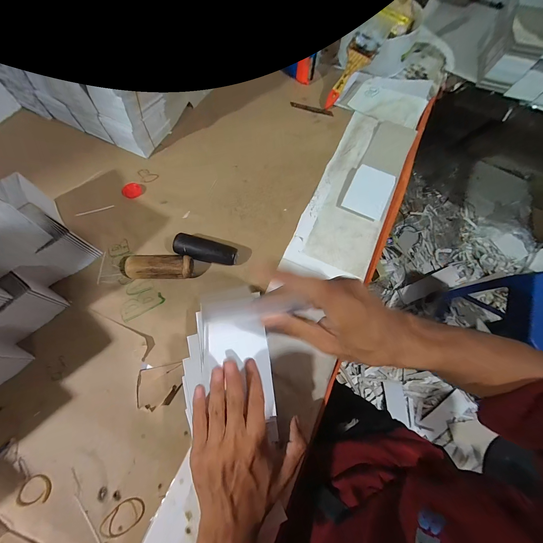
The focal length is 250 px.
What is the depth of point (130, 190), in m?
0.480
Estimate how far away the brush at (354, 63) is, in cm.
57.1
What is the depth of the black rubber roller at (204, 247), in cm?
43.0
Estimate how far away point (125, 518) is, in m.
0.302
